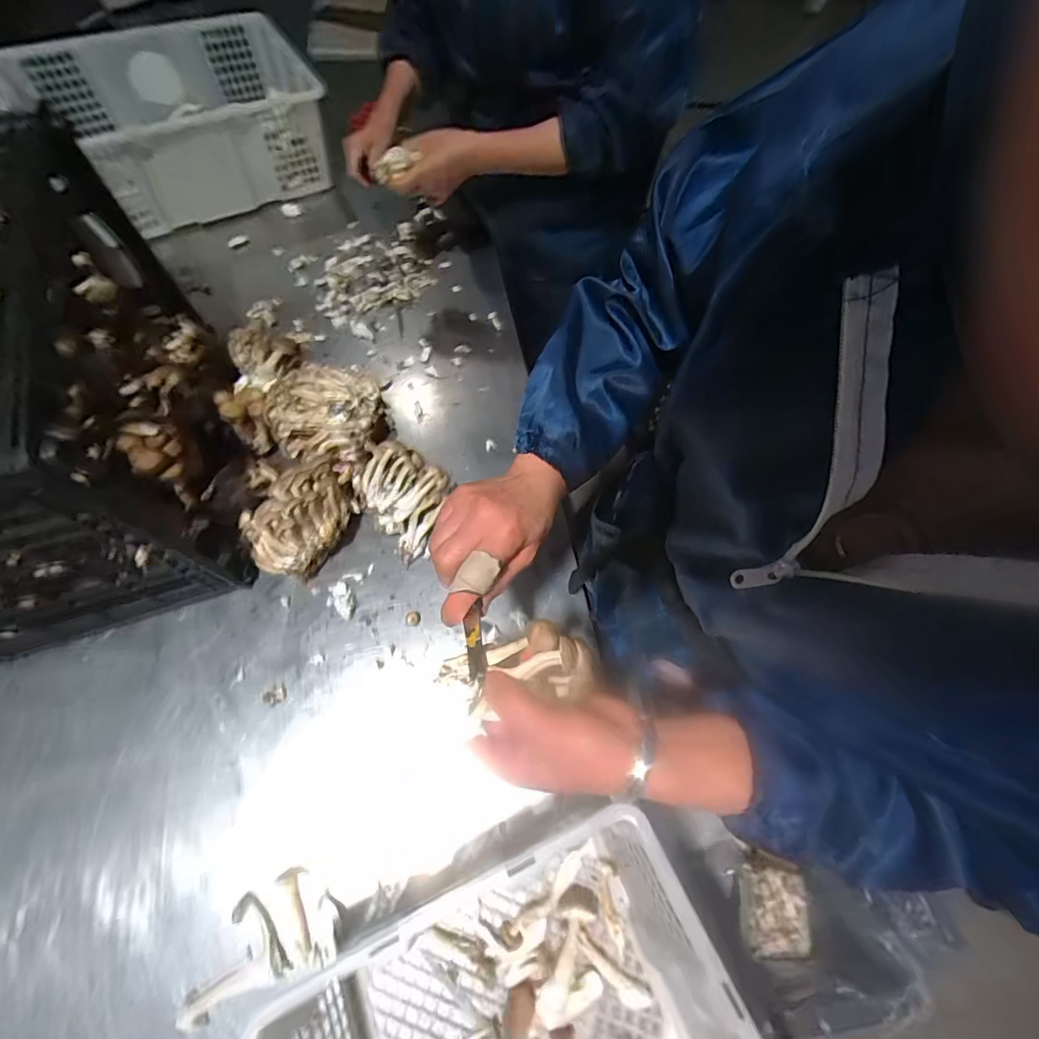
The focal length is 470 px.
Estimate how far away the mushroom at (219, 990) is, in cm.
47.3
